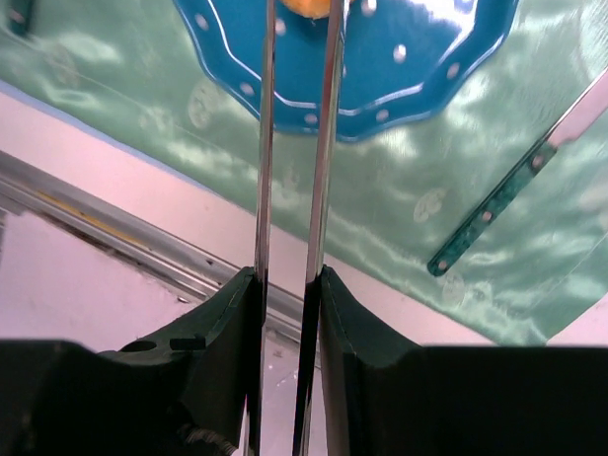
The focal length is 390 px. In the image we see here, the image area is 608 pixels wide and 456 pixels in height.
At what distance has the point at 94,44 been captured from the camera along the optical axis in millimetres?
262

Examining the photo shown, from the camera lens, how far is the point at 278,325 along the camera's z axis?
13.33 inches

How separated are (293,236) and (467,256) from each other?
0.130 metres

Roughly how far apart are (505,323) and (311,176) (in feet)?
0.622

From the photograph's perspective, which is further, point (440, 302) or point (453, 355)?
point (440, 302)

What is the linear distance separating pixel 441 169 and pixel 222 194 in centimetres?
15.8

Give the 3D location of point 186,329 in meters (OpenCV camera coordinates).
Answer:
(-0.027, 0.023, 0.087)

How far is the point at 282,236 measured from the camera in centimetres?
30.4

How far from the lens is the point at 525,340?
0.300m

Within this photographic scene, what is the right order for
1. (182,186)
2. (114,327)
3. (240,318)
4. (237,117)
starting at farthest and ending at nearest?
(114,327) > (182,186) > (237,117) > (240,318)

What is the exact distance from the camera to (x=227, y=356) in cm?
9.1

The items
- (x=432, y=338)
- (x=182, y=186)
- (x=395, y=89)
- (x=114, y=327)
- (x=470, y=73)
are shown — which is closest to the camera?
(x=470, y=73)

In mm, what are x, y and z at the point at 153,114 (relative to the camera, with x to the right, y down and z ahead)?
(-107, -80, 274)

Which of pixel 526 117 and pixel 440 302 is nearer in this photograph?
pixel 526 117

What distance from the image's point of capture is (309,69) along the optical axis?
0.797ft

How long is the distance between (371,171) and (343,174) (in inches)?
0.75

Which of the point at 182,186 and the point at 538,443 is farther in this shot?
the point at 182,186

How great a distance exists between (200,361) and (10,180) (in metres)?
0.347

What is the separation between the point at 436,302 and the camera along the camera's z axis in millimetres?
301

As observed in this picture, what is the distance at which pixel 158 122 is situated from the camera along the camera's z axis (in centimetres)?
27.6

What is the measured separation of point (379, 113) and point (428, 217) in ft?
0.276

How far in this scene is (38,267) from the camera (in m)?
0.352

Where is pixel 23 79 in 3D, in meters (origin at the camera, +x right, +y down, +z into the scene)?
(-0.204, -0.108, 0.279)
